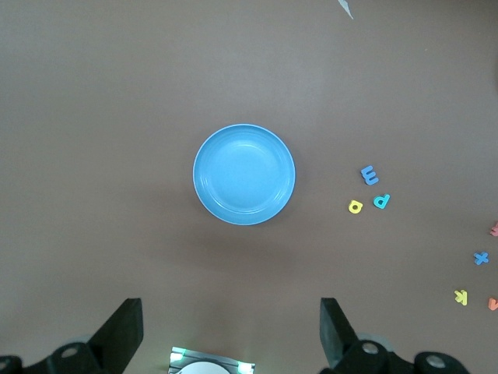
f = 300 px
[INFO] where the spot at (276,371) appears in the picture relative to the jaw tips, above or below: below
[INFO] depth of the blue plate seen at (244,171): 59.9 cm
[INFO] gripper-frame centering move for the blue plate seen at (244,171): left 0.4 cm, up 6.2 cm
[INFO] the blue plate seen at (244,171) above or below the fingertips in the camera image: above
